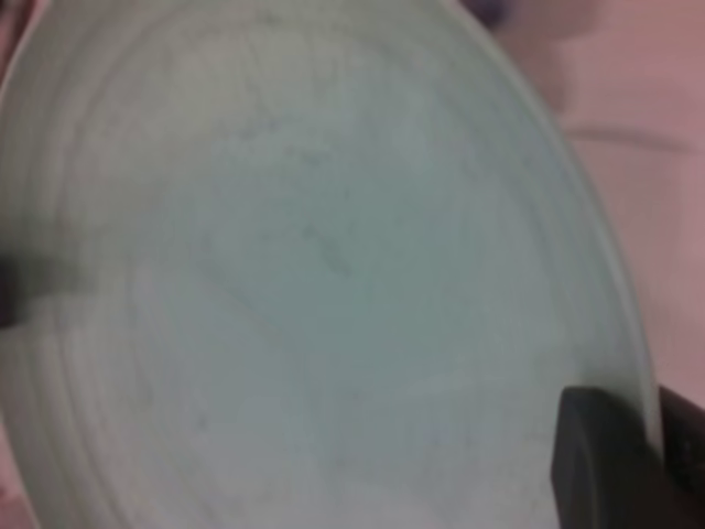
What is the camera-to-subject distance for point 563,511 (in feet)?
0.36

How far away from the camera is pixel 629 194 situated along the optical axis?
282 millimetres

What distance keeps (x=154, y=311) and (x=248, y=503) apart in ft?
0.20

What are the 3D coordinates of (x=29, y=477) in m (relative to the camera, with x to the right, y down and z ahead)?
(-0.102, 0.067, 0.217)

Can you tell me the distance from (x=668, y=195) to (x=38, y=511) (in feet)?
0.85

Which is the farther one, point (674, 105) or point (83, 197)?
point (674, 105)

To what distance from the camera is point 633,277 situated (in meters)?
0.28

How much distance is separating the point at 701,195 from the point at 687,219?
0.01 metres

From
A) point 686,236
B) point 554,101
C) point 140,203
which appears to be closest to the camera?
point 140,203

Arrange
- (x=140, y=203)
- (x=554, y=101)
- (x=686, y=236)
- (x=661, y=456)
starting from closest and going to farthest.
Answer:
(x=661, y=456), (x=140, y=203), (x=686, y=236), (x=554, y=101)

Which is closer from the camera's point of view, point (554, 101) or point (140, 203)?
point (140, 203)

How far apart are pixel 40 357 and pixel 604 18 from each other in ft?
0.87

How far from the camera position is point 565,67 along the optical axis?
30.6 cm

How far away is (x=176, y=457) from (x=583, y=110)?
8.77 inches

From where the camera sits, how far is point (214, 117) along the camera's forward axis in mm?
172

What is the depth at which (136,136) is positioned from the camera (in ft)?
0.61

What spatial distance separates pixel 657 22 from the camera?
281mm

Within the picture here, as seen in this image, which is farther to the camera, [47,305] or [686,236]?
[686,236]

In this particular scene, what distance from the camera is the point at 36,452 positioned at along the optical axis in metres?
0.22

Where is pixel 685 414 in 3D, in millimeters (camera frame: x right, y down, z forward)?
(56, 24, 112)

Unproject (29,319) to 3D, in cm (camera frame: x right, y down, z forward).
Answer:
(-10.2, 1.6, 21.8)

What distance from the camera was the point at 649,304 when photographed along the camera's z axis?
0.895 feet
